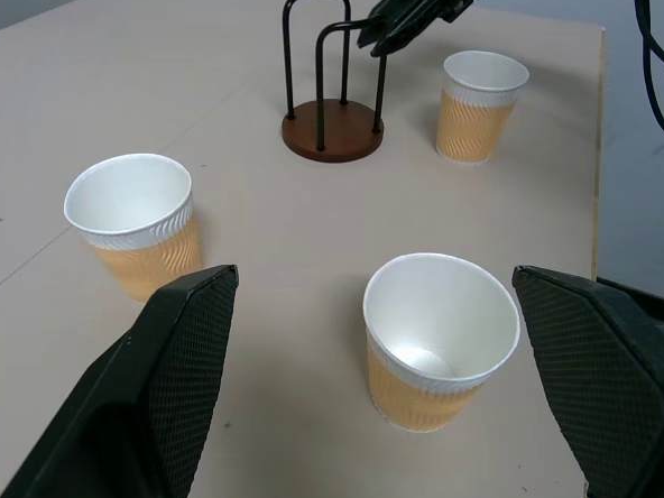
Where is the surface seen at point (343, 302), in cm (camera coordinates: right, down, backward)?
(0.8, 3.8, -31.3)

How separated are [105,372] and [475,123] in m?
0.373

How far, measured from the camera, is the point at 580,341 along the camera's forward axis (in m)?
0.077

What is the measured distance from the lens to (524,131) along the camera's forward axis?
1.484ft

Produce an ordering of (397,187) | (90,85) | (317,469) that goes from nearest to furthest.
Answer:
(317,469), (397,187), (90,85)

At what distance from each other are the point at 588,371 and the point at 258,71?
1.787ft

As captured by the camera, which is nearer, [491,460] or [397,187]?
[491,460]

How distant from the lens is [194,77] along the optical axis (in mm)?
536

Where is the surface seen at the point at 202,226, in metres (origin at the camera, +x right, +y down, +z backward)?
(-0.106, -0.019, -0.363)

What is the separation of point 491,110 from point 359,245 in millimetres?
158

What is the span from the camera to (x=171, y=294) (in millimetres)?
77

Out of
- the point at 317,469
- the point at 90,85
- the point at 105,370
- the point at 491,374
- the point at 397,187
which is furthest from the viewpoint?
the point at 90,85

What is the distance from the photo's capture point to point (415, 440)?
0.819ft

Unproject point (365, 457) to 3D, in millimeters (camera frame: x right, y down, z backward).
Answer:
(18, 115, -244)

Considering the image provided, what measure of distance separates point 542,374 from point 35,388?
294 mm

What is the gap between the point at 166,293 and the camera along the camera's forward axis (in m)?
0.078

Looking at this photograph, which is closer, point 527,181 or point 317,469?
point 317,469

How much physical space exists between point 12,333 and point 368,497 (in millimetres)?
255

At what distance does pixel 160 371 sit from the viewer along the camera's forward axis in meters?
0.063

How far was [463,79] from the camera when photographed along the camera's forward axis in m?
0.392

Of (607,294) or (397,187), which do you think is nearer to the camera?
(607,294)

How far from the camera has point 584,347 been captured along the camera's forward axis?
0.249 feet

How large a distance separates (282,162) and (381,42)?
138 millimetres
